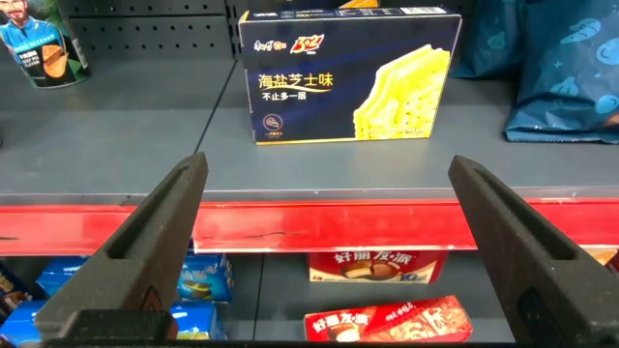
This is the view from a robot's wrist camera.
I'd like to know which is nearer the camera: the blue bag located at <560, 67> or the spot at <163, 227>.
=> the spot at <163, 227>
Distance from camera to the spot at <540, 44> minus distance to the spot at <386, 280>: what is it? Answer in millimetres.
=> about -331 millimeters
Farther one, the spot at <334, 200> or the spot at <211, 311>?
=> the spot at <211, 311>
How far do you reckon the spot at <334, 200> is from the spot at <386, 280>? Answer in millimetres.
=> about 451 millimeters
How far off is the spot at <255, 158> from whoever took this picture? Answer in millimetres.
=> about 278 millimeters
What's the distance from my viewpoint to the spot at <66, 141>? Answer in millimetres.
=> about 300 millimeters
